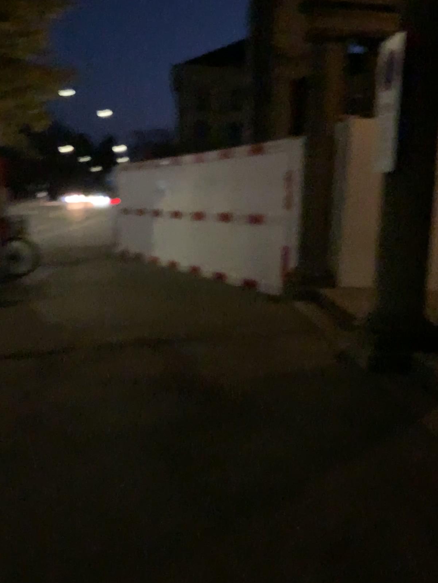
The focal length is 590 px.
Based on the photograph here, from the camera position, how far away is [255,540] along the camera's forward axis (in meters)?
2.36

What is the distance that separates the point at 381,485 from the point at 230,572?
101 centimetres

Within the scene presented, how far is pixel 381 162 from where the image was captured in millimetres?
4577

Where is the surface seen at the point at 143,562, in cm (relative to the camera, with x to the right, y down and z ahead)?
(-28, 101, 221)

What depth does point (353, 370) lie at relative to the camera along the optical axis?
4641mm

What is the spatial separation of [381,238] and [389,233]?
8 cm

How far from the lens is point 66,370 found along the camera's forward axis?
4664 mm

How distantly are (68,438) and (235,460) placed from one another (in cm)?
97

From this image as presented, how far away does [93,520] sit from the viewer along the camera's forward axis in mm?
2489

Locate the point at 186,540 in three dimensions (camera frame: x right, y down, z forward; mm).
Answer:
(-128, 988, 2359)

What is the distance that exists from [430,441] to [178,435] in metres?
1.43

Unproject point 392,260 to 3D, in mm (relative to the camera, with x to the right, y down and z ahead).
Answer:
(1361, -241, 4633)

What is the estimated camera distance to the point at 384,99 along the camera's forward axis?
177 inches

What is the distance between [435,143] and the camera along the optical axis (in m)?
4.55

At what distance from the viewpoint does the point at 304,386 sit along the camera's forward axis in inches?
169

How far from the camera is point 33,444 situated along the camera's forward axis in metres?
3.28
